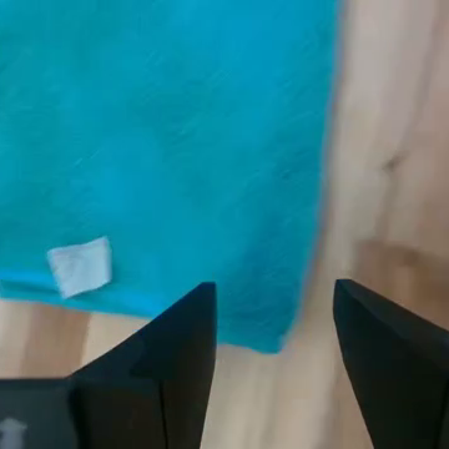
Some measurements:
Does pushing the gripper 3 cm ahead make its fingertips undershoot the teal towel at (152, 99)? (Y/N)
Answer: Y
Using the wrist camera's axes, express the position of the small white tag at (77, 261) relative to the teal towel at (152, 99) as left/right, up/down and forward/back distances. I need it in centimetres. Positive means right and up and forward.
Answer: (-3.1, -6.0, 0.9)
